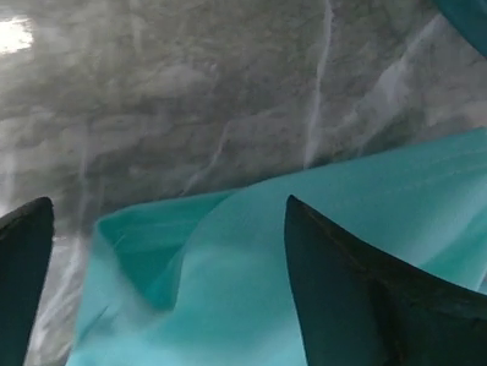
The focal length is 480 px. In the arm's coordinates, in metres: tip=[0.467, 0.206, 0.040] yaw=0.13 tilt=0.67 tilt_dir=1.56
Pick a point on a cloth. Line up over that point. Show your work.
Cloth: at (189, 359)
Where the gripper would land: (163, 194)
Offset right in the image ~ 0.007 m
Offset up in the image ~ -0.058 m
Image right, in the arm's axes = (cos(yaw), sin(yaw)) = (cos(0.13), sin(0.13)) = (0.992, 0.130)
Image up, in the arm's axes = (-sin(yaw), cos(yaw)) = (-0.130, 0.992)
Move = offset right * image right + offset up * image up = 0.007 * (0.992, 0.130) + (-0.058) * (-0.130, 0.992) = (0.014, -0.057) m
Goal = tip + move = (0.467, 0.206) + (0.014, -0.057) = (0.481, 0.149) m
Distance to move = sqrt(0.014**2 + (-0.057)**2) = 0.059 m
Lined up before moving (within 0.02 m)? 0.059 >= 0.02, so no
